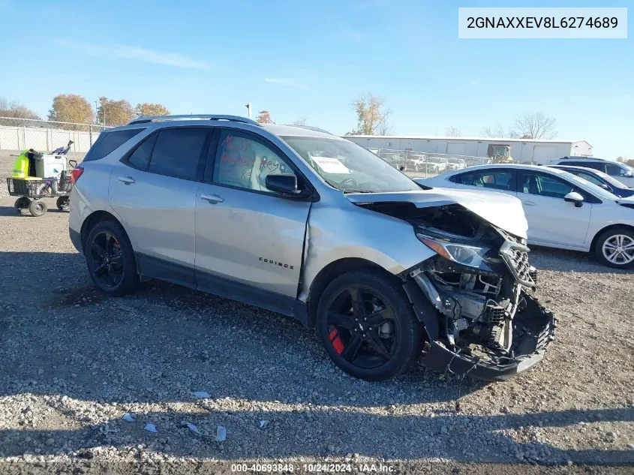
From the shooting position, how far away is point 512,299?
11.6 feet

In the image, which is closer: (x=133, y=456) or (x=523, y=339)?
(x=133, y=456)

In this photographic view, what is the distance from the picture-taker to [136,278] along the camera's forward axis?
524 cm

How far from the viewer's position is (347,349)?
373 centimetres

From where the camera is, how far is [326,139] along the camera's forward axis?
471cm

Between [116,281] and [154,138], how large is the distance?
162 cm

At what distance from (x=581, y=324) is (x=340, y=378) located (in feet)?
9.65

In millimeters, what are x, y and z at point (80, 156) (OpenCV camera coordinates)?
(-14307, -4905, 29172)

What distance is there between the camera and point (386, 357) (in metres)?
3.57

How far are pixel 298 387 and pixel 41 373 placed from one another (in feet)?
6.32

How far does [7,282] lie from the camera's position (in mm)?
5684

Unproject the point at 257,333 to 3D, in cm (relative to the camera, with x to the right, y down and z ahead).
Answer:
(-55, 89, 447)

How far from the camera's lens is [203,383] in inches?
140

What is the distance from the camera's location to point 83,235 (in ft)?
18.2

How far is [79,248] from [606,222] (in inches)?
307

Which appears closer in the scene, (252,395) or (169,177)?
(252,395)

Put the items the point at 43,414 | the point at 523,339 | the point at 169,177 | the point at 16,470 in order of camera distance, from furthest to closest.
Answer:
the point at 169,177, the point at 523,339, the point at 43,414, the point at 16,470

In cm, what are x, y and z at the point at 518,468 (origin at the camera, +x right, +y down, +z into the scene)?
(115, 132, 275)

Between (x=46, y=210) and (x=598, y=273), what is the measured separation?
1087 centimetres

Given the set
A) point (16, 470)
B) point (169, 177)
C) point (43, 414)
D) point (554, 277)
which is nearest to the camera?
point (16, 470)

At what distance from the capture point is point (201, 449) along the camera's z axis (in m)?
2.81

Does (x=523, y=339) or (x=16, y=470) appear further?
(x=523, y=339)

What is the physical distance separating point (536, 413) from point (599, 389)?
767 mm
